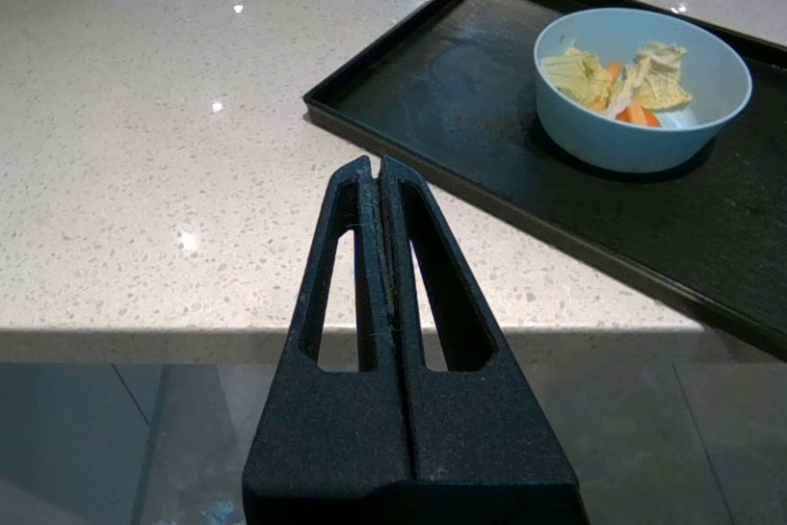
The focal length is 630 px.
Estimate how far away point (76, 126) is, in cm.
45.4
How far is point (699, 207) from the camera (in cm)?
37.5
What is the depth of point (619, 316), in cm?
32.2
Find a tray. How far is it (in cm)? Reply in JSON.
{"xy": [776, 238], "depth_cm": 35.7}
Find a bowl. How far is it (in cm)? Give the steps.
Location: (631, 148)
Opposite edges: (536, 90), (750, 90)
Span in pixels = 750 − 536 = 214 px
True span ≈ 11.7 cm
Distance from the camera = focal length × true span ÷ span in pixels = 630 × 11.7 ÷ 214 = 34.4 cm
